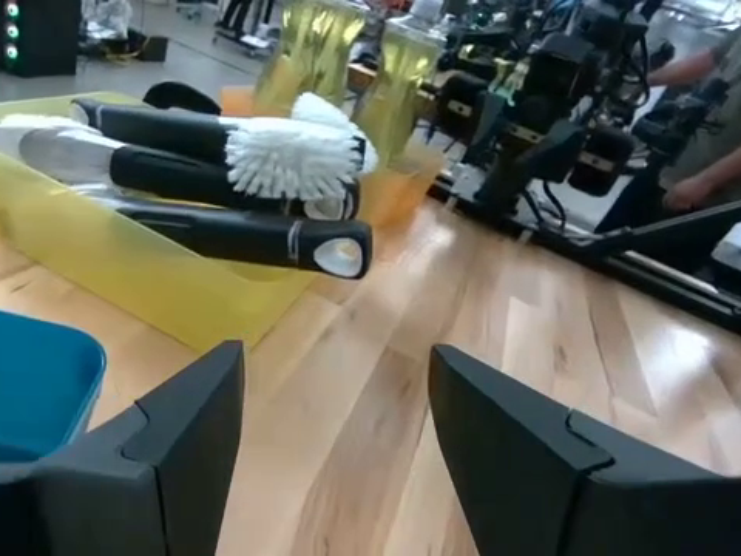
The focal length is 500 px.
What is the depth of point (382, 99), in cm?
53.2
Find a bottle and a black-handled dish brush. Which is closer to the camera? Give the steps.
Bottle: pixel (323, 23), depth ~ 57.0 cm
Black-handled dish brush: pixel (275, 240), depth ~ 28.0 cm
Comparison: 28.0 < 57.0
Closer to the camera: black-handled dish brush
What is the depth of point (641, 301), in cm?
56.2
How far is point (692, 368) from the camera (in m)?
0.457
